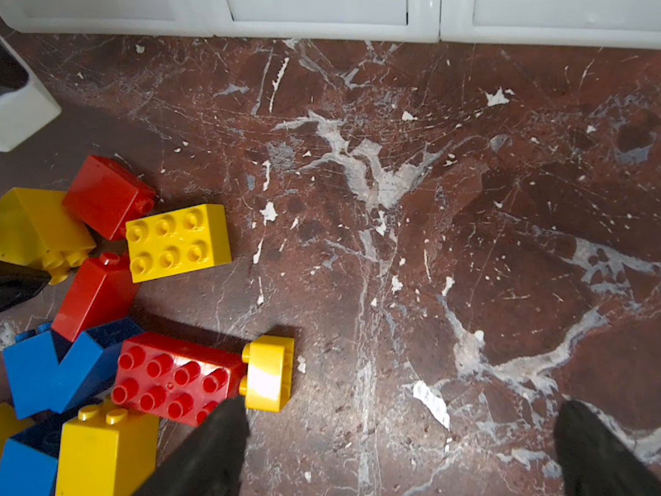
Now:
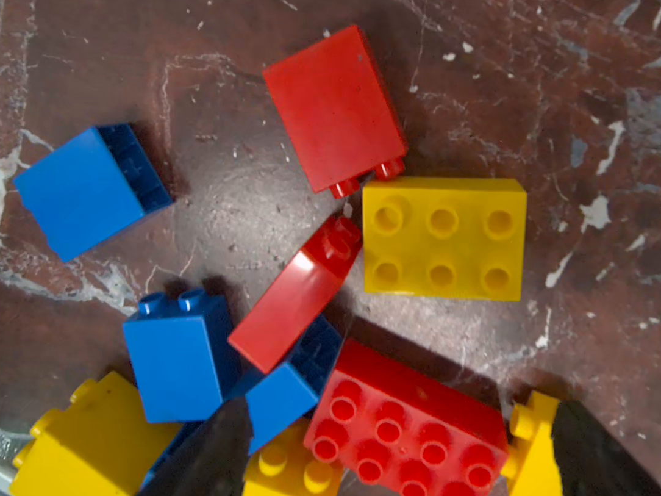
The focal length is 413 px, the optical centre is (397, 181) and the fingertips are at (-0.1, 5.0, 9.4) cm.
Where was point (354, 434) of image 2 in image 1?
[141, 383]
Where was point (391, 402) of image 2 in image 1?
[161, 355]
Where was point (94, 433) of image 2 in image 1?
out of view
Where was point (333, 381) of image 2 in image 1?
[125, 348]
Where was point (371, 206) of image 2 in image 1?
[129, 232]
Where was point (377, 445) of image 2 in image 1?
[156, 387]
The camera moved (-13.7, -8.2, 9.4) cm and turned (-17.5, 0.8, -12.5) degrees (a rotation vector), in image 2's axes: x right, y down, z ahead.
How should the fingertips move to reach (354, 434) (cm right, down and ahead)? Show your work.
In image 1: (141, 383)
Lens distortion: small
With the camera's turn undone = (141, 383) rotated by (17.5, -0.8, 12.5) degrees = (130, 190)
Disparity in y = 190 - 434 = -244 px
Pixels from centre = 190 - 181 = 9 px
Depth = (focal length · move down - pixels from centre · move ahead) / disparity = (413 · (-8.2) - 9 · 9.4) / (-244) = (-3386.6 - 84.6) / (-244) = -3471.2 / (-244) = 14.2 cm
Right of the camera ≈ -1.4 cm
Down from the camera ≈ 8.1 cm
Offset = (right, down, depth) - fingertips = (-1.4, 8.1, 14.2) - (-0.1, 5.0, 9.4) = (-1.3, 3.1, 4.8) cm
Would the fingertips close on that exact spot? no
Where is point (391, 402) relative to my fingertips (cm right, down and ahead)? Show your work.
In image 1: (161, 355)
Lens distortion: small
With the camera's turn undone = (161, 355) rotated by (17.5, -0.8, 12.5) degrees = (150, 170)
Disparity in x = 150 - 391 = -241 px
Pixels from centre = 150 - 397 = -247 px
Depth = (focal length · move right - pixels from centre · move ahead) / disparity = (413 · (-13.7) - (-247) · 9.4) / (-241) = (-5658.1 - (-2321.8)) / (-241) = -3336.3 / (-241) = 13.8 cm
Right of the camera ≈ -0.2 cm
Down from the camera ≈ 6.9 cm
Offset = (right, down, depth) - fingertips = (-0.2, 6.9, 13.8) - (-0.1, 5.0, 9.4) = (-0.1, 1.9, 4.4) cm
Would the fingertips close on that exact spot? no
